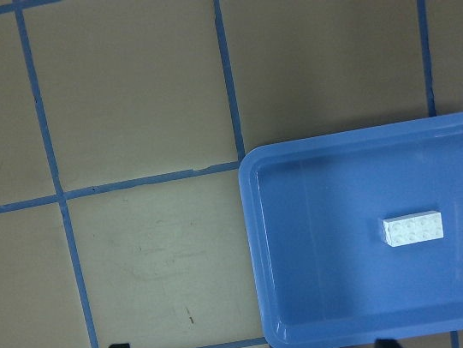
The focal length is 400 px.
**Question:** What does the bar at pixel (412, 229) measure across? Report lengths in cm. Number only.
**Answer:** 3.5

**Question:** what is distance of the tray at pixel (319, 274) to the camera
Report lengths in cm. Number only.
**Answer:** 52.1

**Question:** What is the maximum extent of the bar at pixel (412, 229)? Report lengths in cm. Number only.
**Answer:** 7.1

